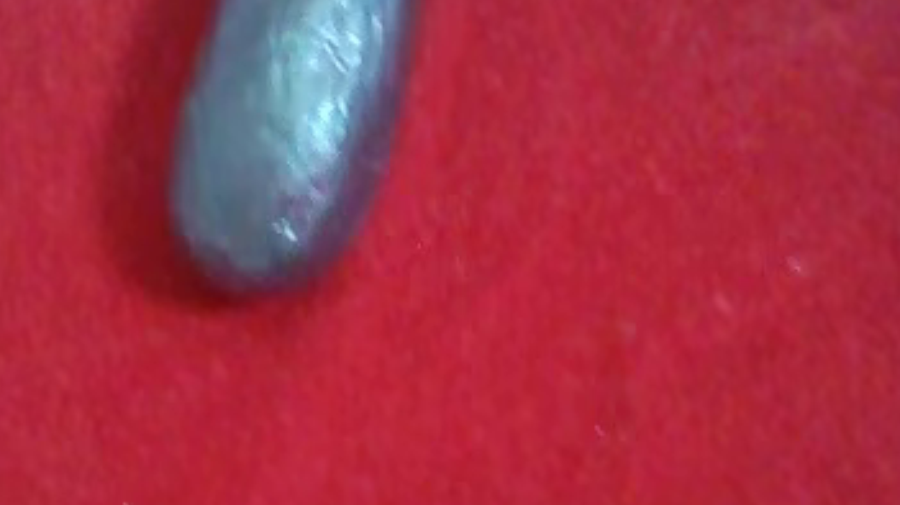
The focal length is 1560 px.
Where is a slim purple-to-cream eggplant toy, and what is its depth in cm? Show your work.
Position in the image: (298, 78)
Endpoints: (218, 13), (406, 55)
Span in pixels = √((406 − 218)² + (55 − 13)²) = 193 px
True span ≈ 3.9 cm
Distance from the camera = focal length × true span / span in pixels = 1560 × 3.9 / 193 = 31.5 cm
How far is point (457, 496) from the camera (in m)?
0.333
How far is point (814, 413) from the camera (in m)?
0.330
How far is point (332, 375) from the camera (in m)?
0.337
